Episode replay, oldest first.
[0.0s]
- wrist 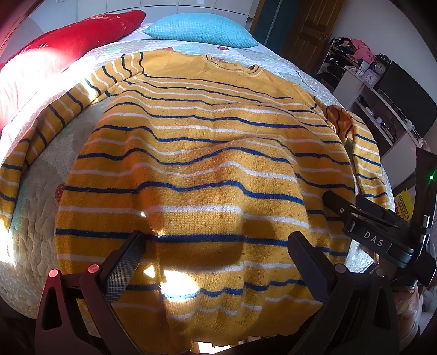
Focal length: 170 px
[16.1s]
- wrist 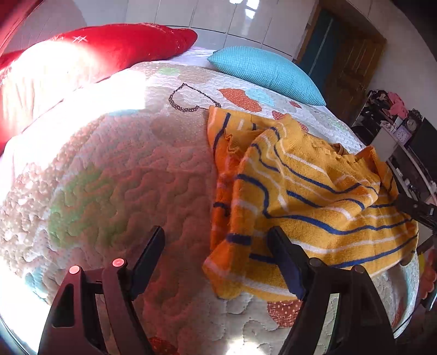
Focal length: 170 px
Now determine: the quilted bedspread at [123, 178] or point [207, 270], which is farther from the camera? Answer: the quilted bedspread at [123, 178]
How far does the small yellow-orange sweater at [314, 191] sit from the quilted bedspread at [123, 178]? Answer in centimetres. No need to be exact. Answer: 20 cm
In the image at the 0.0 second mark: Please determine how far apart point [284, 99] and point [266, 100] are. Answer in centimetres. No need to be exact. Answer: 5 cm
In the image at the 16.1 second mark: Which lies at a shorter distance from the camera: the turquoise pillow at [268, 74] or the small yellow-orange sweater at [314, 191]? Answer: the small yellow-orange sweater
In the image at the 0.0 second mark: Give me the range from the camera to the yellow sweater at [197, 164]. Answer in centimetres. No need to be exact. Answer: 15 cm
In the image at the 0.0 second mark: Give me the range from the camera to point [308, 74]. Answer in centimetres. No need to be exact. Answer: 187 cm
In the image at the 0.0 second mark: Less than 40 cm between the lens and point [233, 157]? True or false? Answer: true
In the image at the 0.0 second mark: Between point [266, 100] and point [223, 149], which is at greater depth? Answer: point [266, 100]
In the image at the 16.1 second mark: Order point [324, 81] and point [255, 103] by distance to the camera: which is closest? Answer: point [255, 103]
